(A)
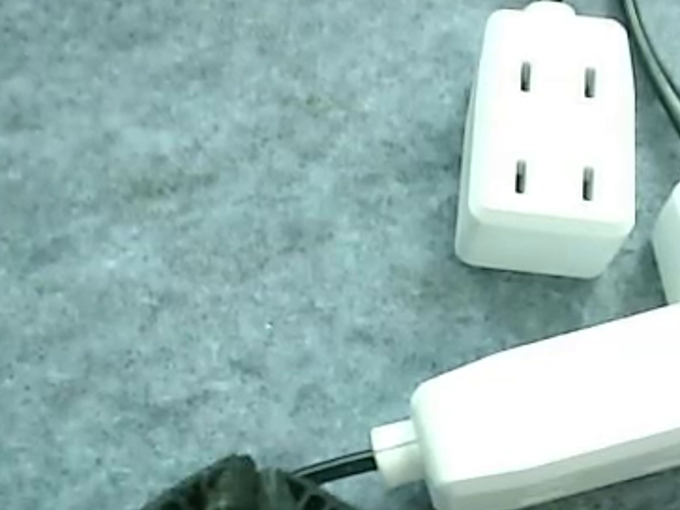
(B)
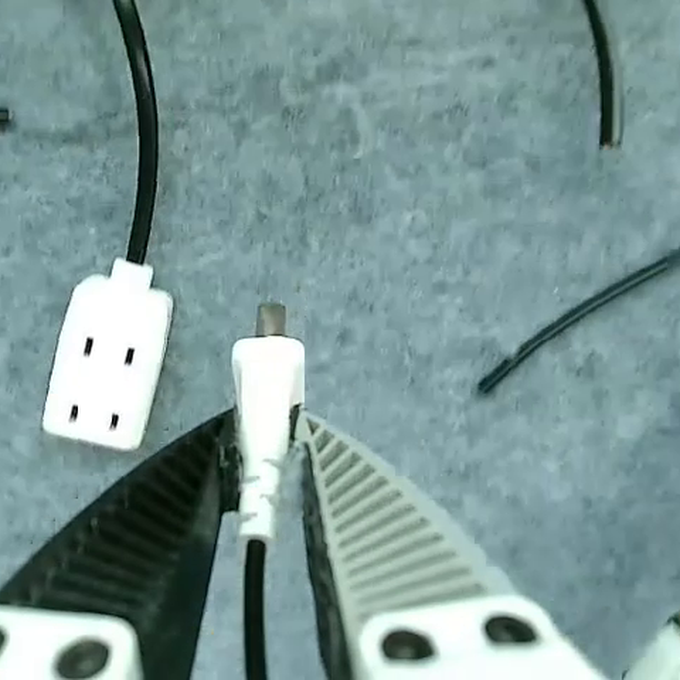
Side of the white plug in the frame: left.
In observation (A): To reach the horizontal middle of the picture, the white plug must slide left.
